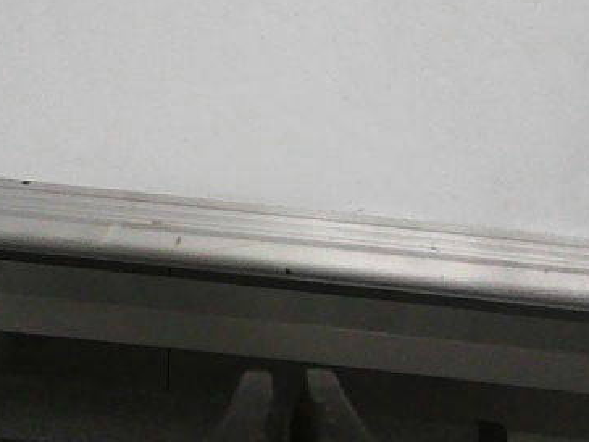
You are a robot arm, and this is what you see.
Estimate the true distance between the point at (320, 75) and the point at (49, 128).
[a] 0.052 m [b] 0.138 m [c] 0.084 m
c
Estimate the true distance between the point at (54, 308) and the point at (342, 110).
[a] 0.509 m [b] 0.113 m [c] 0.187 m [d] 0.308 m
b
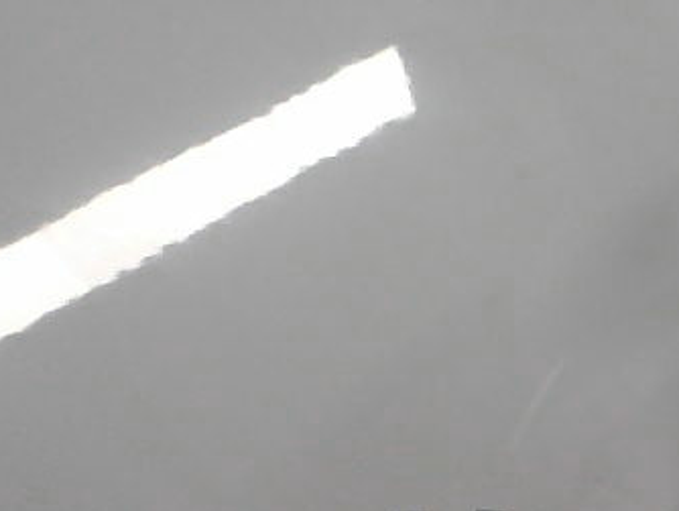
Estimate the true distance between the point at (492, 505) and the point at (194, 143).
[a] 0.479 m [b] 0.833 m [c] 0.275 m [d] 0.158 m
d
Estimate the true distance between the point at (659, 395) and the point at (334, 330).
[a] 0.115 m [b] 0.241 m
a
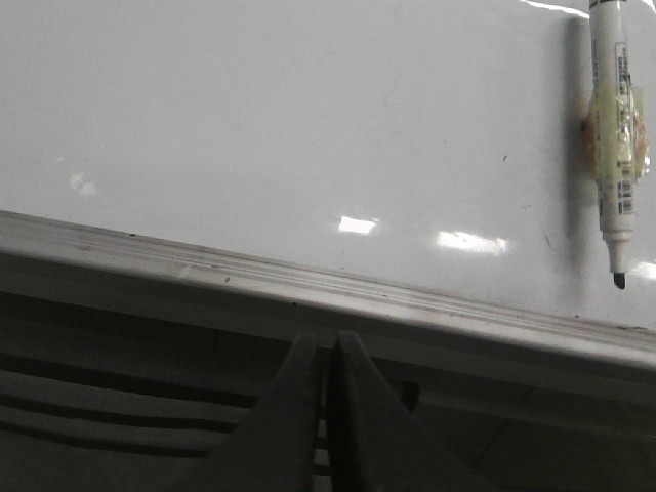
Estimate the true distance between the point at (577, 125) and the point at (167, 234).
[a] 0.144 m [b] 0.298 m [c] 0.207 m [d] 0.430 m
c
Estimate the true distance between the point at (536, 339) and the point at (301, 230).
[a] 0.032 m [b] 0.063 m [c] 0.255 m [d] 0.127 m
d
